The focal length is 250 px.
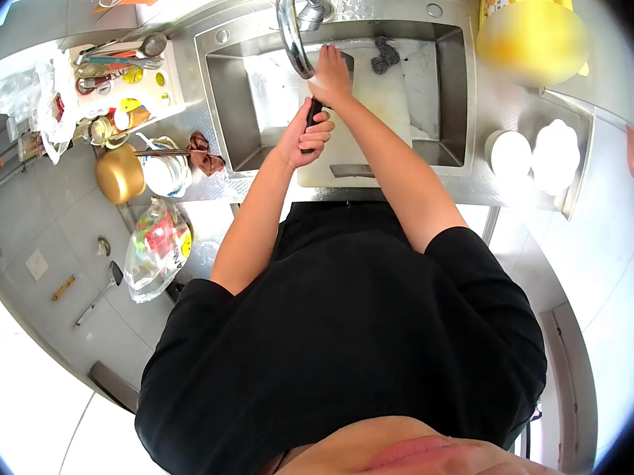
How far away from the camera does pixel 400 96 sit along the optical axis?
0.54 m

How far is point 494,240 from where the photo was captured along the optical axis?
9835 mm

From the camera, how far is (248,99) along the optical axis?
694 millimetres

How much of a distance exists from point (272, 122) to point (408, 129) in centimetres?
42.4

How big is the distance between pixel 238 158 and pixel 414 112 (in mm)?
609

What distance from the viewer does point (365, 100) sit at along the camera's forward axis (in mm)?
550

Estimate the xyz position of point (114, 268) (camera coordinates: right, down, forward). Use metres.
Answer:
(-0.848, 0.140, 0.764)

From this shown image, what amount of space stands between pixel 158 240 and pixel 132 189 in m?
0.24

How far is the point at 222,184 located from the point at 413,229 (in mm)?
576

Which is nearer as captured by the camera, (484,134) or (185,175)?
(484,134)

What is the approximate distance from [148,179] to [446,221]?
31.24 inches

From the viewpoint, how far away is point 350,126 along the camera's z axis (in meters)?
0.42

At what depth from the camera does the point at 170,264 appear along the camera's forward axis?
0.77m

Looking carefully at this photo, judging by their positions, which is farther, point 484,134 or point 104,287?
point 104,287

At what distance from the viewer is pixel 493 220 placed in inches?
51.15

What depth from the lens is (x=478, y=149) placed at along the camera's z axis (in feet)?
1.57

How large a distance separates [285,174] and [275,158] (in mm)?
35

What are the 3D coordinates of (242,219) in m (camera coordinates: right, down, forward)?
(-0.133, -0.032, 0.422)

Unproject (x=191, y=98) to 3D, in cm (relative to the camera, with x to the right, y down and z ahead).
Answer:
(-34.5, -38.7, 53.3)

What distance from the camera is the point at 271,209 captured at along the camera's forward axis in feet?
1.41
